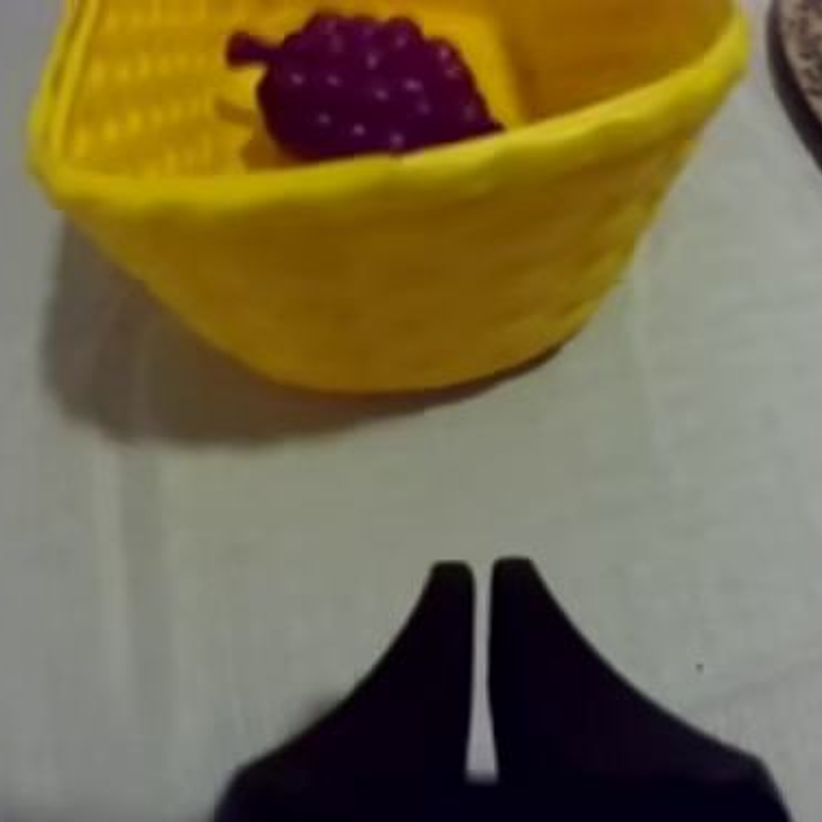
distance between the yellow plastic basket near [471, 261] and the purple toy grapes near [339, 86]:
4.8 inches
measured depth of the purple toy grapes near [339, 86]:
11.1 inches
